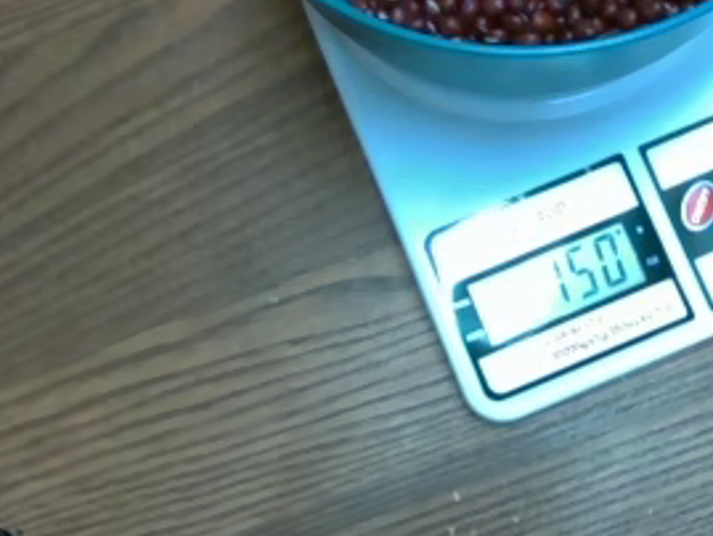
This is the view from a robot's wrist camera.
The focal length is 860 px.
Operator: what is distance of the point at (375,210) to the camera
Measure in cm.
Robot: Approx. 29.4 cm
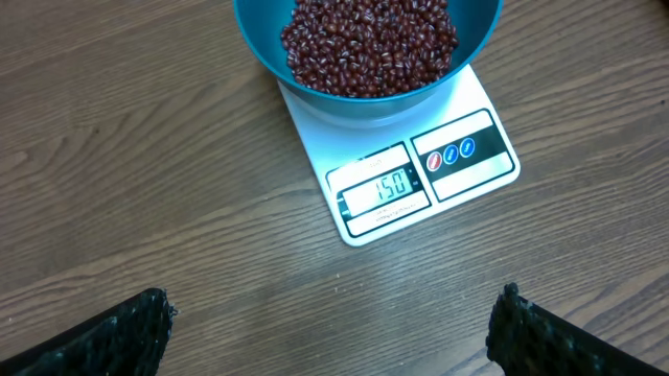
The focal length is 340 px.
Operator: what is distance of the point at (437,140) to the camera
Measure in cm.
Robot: Approx. 26.9 cm
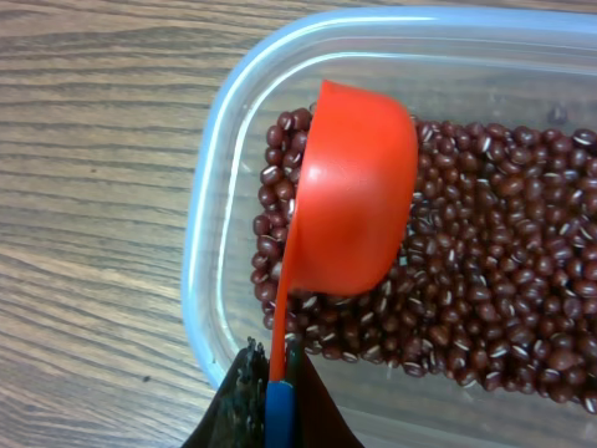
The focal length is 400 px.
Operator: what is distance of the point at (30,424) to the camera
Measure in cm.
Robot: Approx. 19.0 cm
